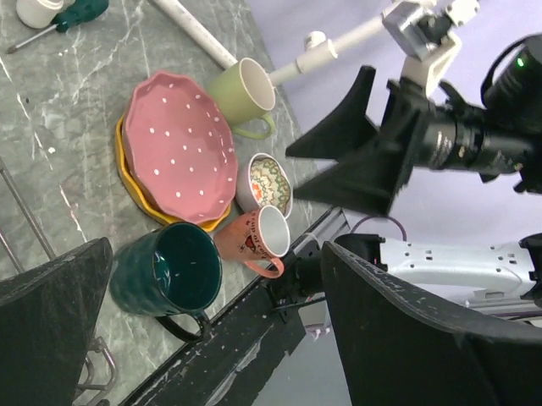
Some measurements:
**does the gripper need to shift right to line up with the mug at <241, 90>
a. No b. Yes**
b.

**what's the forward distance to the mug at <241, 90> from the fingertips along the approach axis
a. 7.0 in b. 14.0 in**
b.

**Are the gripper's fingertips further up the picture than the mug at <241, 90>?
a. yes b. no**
b.

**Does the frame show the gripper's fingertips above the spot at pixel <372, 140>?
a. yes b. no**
b.

